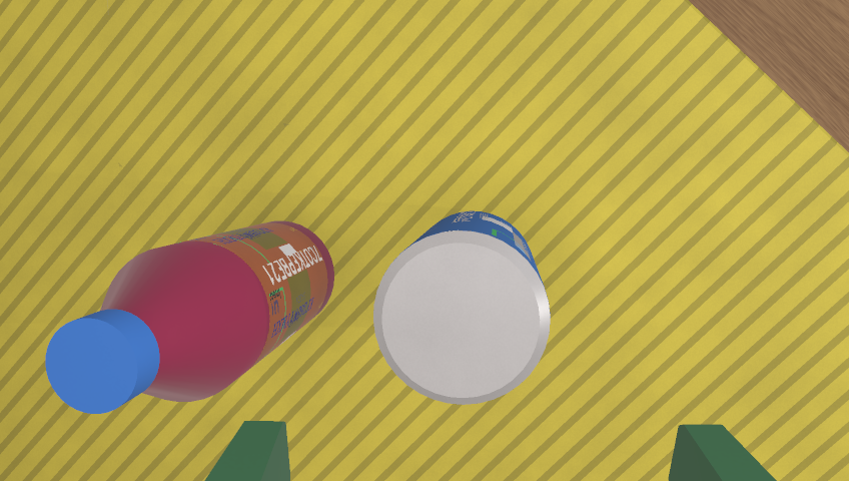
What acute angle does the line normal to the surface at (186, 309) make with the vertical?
~63 deg
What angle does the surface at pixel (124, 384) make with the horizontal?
~0 deg
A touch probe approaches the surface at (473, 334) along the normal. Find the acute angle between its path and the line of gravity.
~0 deg
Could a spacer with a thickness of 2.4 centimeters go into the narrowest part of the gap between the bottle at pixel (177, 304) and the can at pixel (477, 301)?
Yes
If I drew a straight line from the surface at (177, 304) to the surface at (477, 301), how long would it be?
~10.5 centimeters
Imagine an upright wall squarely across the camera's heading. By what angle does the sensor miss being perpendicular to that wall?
~9 deg
